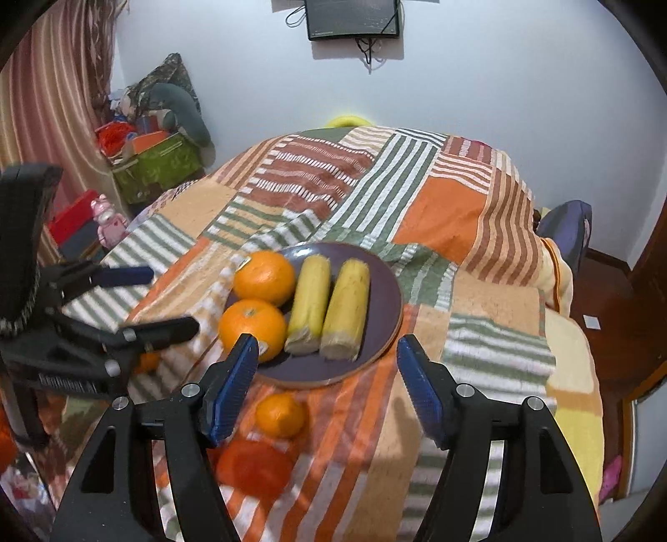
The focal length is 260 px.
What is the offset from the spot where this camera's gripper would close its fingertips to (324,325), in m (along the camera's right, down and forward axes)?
(-0.002, 0.006, 0.093)

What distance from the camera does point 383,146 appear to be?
0.458 metres

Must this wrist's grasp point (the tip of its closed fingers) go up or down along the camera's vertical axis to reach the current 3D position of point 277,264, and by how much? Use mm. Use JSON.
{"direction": "up", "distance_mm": 49}

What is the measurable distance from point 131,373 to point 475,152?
0.620 meters

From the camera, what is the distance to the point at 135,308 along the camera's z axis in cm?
30.2

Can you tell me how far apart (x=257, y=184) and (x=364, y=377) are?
1.257 feet

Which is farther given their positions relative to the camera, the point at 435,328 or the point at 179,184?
the point at 179,184

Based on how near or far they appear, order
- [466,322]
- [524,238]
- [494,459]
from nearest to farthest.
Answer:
[494,459], [466,322], [524,238]

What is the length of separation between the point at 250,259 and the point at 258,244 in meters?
0.074

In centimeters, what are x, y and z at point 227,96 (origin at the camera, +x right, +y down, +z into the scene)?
(-54.9, -101.2, 111.1)

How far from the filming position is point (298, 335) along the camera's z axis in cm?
21.7

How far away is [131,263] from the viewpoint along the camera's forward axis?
326 millimetres

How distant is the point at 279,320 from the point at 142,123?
61.61 inches

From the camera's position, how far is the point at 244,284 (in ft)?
0.830

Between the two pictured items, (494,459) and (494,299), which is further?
(494,299)

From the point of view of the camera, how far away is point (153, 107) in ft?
3.352

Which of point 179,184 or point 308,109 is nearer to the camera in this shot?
point 308,109

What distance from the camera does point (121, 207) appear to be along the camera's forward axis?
4.070 ft

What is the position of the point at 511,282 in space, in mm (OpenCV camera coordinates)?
(274, 10, 309)

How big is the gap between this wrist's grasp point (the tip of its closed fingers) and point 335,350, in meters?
0.085

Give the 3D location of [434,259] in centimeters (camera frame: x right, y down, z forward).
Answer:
(14.4, -2.3, 32.1)

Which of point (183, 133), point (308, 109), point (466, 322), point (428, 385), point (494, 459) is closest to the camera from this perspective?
point (428, 385)

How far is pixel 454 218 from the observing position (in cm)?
33.4

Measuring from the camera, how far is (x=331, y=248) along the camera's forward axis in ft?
1.070

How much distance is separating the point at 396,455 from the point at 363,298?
142 mm

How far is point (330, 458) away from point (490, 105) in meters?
1.319

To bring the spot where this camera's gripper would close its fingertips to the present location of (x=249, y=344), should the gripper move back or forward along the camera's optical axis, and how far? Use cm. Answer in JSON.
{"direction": "back", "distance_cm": 2.2}
